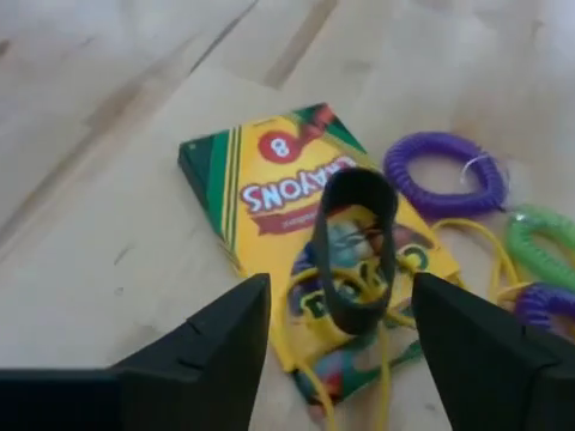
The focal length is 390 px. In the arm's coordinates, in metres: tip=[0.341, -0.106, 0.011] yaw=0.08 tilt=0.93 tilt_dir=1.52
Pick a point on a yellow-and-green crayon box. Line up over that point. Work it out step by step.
Yellow-and-green crayon box: at (270, 190)
Spot straight below the gripper: (337, 299)
Error right in the image ≈ -0.022 m
Error up in the image ≈ 0.045 m
Image right, in the arm's axes = (cos(yaw), sin(yaw)) = (cos(0.08), sin(0.08)) = (0.997, 0.080)
Image up, in the arm's axes = (-sin(yaw), cos(yaw)) = (-0.080, 0.997)
Move = error right × image right + error up × image up = -0.022 × (0.997, 0.080) + 0.045 × (-0.080, 0.997) = (-0.026, 0.043) m
Goal = tip + move = (0.341, -0.106) + (-0.026, 0.043) = (0.315, -0.063) m
Length of the move = √((-0.026)² + 0.043²) = 0.050 m
Lined up already (within 0.02 m)? 0.050 ≥ 0.02, so no
